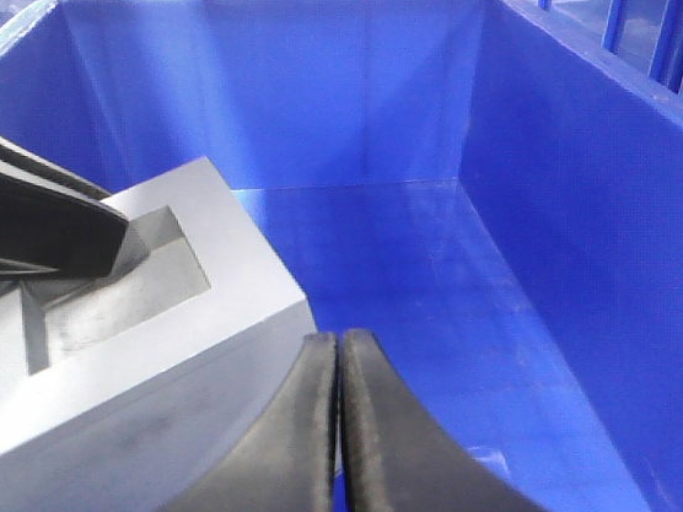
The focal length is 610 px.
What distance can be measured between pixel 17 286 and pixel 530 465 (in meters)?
0.258

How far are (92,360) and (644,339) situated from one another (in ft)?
0.821

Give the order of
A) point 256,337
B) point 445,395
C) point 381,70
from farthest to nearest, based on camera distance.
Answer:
point 381,70
point 445,395
point 256,337

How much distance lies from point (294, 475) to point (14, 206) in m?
0.140

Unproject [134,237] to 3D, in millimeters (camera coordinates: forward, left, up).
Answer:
(203, 69, 6)

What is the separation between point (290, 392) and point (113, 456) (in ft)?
0.277

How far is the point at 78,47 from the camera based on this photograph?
1.492ft

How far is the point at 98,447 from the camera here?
151 millimetres

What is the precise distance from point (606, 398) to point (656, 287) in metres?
0.081

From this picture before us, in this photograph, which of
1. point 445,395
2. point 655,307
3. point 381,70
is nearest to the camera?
point 655,307

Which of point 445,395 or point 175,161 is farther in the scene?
point 175,161

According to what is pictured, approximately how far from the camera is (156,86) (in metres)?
0.481

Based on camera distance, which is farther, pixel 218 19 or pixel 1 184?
pixel 218 19

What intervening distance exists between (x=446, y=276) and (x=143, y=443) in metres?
0.320

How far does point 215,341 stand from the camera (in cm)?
15.4

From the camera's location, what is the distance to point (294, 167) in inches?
21.20

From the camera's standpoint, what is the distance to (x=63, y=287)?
0.640 feet

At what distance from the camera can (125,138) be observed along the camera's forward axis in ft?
1.652

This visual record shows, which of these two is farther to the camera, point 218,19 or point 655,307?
point 218,19

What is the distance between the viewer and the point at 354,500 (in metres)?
0.083

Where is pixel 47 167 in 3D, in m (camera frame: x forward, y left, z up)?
(0.209, 0.101, 0.031)

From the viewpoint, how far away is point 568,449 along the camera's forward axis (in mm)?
330

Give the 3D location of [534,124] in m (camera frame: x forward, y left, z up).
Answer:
(0.397, -0.126, 0.086)
